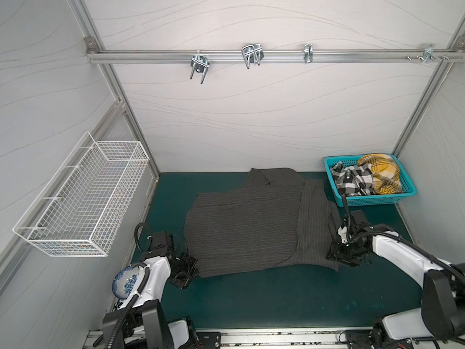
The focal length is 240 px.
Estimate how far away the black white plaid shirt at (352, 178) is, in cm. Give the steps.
Physical size: about 18.2 cm
Endpoints: (333, 180), (372, 177)
Apparent size = sqrt((372 - 333)^2 + (180 - 177)^2) = 39 px
Depth = focal length * physical size / apparent size = 240 * 18.2 / 39 = 112.0 cm
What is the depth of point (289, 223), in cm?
103.8
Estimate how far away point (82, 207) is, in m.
0.705
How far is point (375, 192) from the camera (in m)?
1.099
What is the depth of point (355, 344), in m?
0.746
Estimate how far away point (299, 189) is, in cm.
116.8
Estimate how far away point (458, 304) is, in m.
0.451
